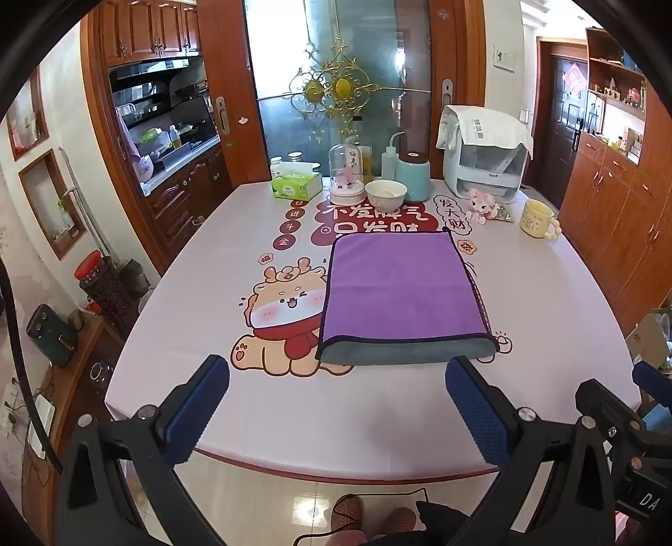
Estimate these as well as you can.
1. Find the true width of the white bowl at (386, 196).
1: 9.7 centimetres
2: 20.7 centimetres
1
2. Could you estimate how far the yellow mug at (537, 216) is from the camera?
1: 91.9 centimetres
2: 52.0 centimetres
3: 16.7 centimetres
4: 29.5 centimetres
2
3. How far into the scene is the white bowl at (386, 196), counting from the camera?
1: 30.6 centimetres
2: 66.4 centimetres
2
